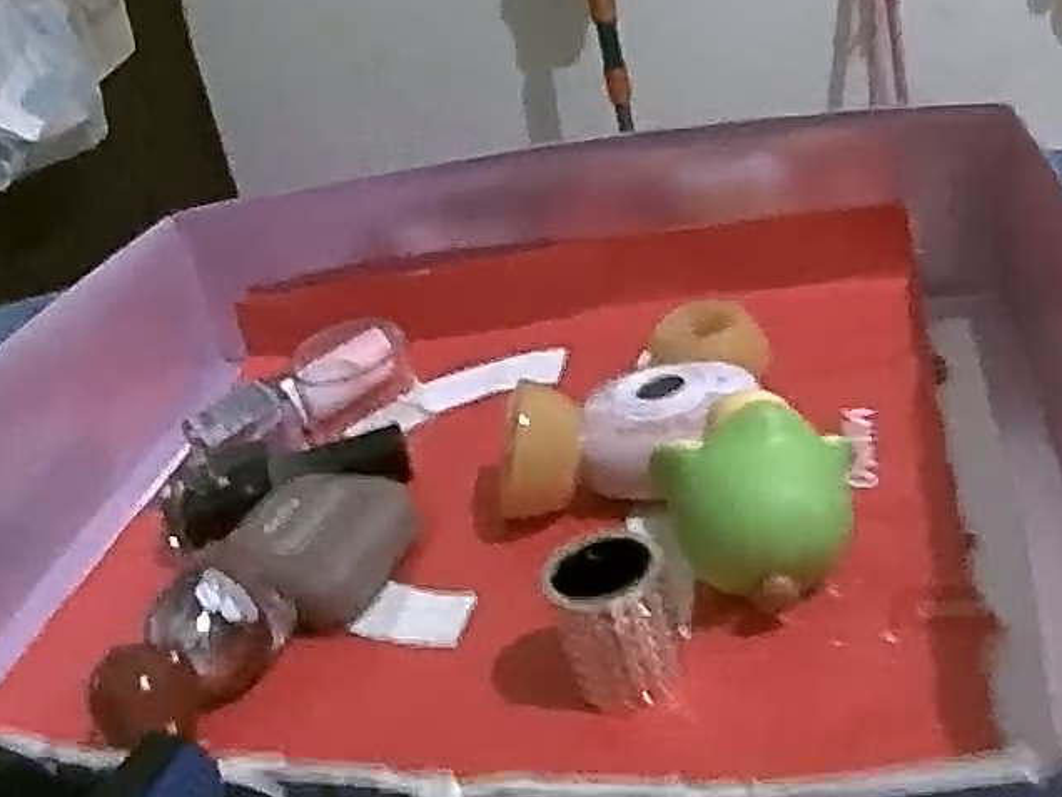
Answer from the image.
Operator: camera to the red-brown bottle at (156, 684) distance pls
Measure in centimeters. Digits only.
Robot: 20.6
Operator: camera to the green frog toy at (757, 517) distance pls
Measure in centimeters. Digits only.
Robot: 21.4
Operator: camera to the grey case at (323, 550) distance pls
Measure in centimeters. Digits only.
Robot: 24.8
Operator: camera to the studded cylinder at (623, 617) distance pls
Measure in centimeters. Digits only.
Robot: 19.8
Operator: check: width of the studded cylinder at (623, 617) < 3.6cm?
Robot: yes
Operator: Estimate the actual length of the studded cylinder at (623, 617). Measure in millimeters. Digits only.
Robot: 38
